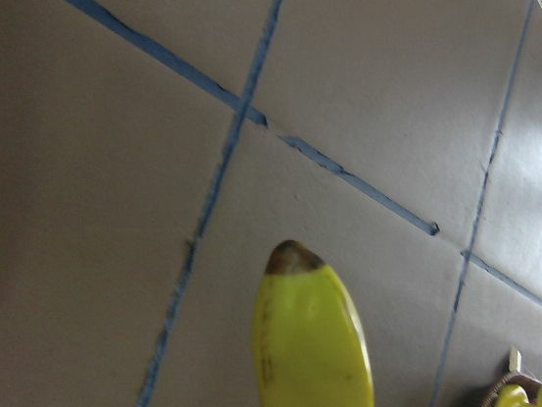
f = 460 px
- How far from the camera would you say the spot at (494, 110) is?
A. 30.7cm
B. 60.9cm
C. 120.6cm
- B
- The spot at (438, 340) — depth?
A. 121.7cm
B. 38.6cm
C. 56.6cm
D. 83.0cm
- C
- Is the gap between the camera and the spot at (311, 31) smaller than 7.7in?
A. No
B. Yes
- A
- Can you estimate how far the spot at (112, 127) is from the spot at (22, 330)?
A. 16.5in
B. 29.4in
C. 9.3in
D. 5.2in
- D
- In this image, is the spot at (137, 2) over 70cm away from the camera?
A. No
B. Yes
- A
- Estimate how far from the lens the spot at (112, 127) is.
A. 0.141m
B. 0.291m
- B
